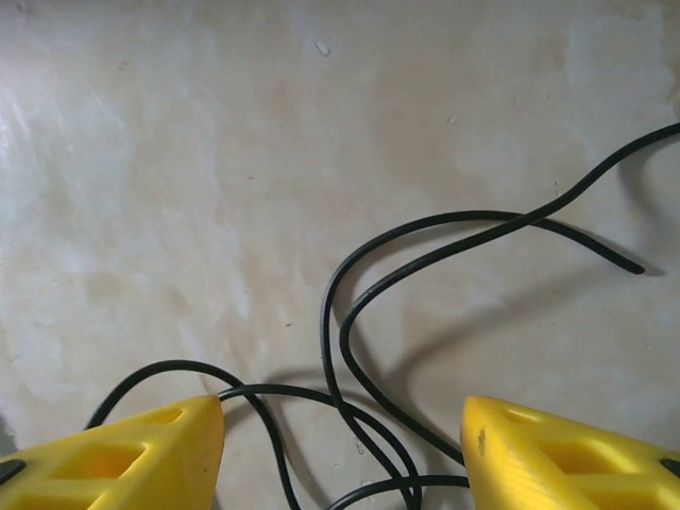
Measured from the camera, point x=496, y=238 is 13.3 centimetres away.
From the look of it, the pale table @ x=160, y=160 is 14.4 centimetres from the camera.
distance from point x=317, y=459 to the pale table @ x=160, y=160 is roughly 11.9 centimetres
The estimated depth of point x=551, y=313 from the camera is 13.6 centimetres.
From point x=242, y=270 to point x=366, y=177 it is 5.3 centimetres.
In the real scene, point x=103, y=236 and point x=496, y=238 are separated by 13.6 centimetres, point to point.
The straight-line distance between point x=551, y=313 and point x=461, y=97 is 7.6 centimetres.
